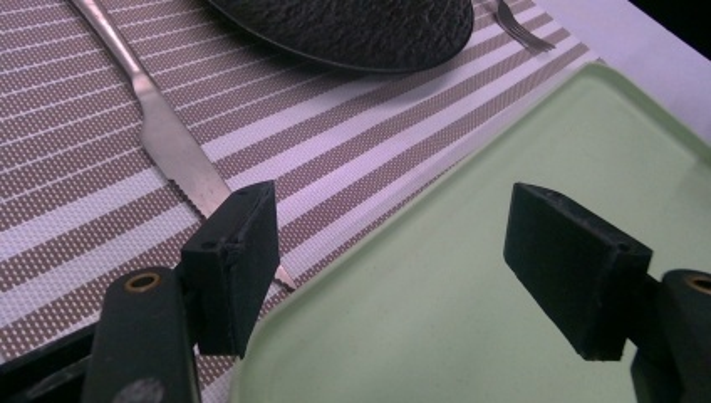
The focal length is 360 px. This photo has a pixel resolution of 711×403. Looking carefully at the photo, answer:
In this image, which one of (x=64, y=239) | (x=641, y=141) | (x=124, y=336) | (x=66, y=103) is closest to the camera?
(x=124, y=336)

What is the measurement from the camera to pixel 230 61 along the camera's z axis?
20.5cm

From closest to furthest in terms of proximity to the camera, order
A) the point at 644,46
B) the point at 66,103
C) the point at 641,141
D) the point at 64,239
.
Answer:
the point at 64,239 < the point at 66,103 < the point at 641,141 < the point at 644,46

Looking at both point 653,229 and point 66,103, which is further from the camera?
point 653,229

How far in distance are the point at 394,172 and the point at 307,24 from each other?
10.9 cm

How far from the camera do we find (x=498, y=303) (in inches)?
6.82

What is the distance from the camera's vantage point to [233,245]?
0.071 metres

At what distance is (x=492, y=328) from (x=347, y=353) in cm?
7.0

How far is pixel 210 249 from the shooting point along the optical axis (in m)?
0.070

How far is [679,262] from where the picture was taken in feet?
0.740

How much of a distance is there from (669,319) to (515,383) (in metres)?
0.114

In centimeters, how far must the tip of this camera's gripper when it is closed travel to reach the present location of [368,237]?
4.7

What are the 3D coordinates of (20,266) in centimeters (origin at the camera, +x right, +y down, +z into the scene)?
(-11.9, 2.3, 12.9)

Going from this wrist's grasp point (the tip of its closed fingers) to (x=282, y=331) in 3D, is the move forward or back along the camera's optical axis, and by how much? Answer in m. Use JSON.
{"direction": "forward", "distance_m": 0.026}

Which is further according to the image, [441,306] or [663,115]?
[663,115]

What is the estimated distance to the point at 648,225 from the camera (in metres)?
0.234

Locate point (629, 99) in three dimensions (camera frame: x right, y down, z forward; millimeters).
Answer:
(233, -85, 304)

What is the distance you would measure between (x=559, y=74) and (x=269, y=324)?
0.306 m

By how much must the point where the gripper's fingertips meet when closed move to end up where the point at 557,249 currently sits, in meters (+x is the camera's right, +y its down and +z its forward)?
(0.037, 0.005, -0.028)

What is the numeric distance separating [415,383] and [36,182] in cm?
17.2

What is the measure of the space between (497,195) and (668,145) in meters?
0.195

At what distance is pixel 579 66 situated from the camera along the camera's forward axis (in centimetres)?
31.9

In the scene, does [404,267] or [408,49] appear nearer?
[404,267]

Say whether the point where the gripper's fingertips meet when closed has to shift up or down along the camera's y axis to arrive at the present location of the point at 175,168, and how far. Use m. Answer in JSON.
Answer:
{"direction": "up", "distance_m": 0.021}

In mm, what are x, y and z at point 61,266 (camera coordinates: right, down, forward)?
(-108, 24, 133)

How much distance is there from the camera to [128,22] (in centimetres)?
19.8

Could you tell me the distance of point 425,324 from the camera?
0.517 feet
